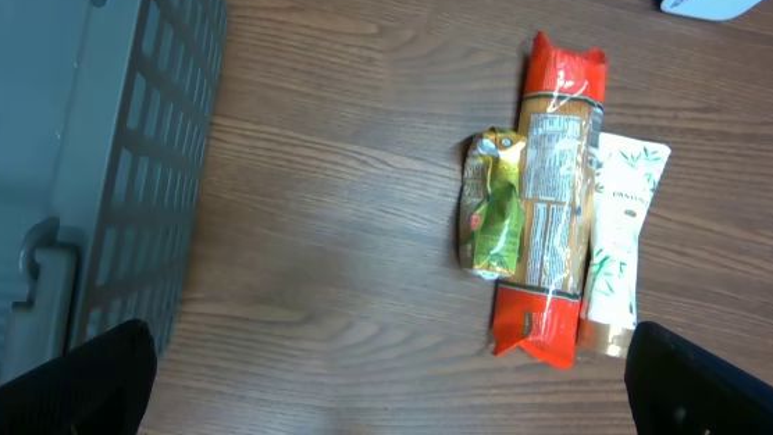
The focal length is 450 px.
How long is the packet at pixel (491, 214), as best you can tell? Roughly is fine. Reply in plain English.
The actual length of the packet at pixel (491, 214) is close to 129mm.

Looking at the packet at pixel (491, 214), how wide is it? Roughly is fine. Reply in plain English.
The breadth of the packet at pixel (491, 214) is about 52mm.

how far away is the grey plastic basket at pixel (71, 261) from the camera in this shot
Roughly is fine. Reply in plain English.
Relative to the camera, the grey plastic basket at pixel (71, 261) sits at a depth of 158mm.

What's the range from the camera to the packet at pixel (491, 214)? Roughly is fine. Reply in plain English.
The distance from the camera to the packet at pixel (491, 214) is 388mm.

